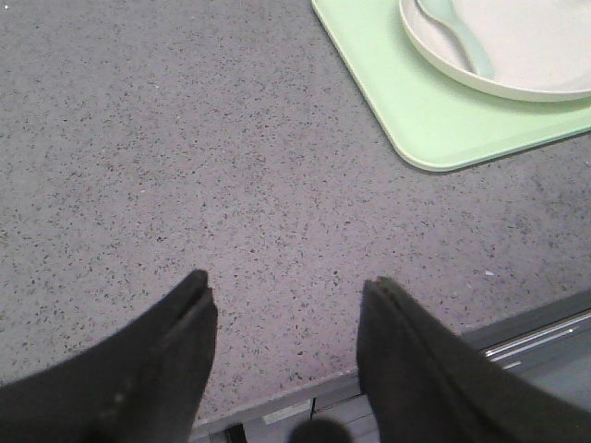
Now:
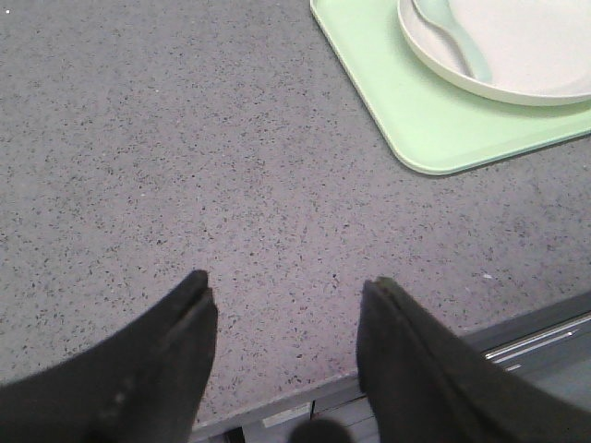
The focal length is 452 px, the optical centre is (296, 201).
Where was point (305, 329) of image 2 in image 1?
[306, 327]
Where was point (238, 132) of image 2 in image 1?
[239, 128]
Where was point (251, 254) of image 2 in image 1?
[252, 251]
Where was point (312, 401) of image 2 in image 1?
[313, 398]
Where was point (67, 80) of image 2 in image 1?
[67, 76]
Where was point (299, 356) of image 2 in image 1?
[300, 353]
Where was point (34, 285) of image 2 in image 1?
[34, 282]
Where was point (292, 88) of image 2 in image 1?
[292, 83]
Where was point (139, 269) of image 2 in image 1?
[140, 265]
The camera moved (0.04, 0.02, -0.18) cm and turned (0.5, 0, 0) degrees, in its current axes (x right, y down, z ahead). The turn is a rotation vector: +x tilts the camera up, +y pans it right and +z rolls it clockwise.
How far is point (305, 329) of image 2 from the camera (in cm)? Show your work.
In image 1: (306, 327)
Lens distortion: small
Corrected for the turn = (306, 327) rotated by (-0.5, 0, 0) degrees = (306, 331)
Shift in y = 331 - 329 = 2 px, too small to triangulate
Depth by eye ≈ 29.2 cm
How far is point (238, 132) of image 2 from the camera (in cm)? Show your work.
In image 1: (239, 128)
Lens distortion: small
Corrected for the turn = (239, 128) rotated by (-0.5, 0, 0) degrees = (239, 132)
Shift in x = 239 - 238 = 1 px, too small to triangulate
Depth by eye ≈ 38.7 cm
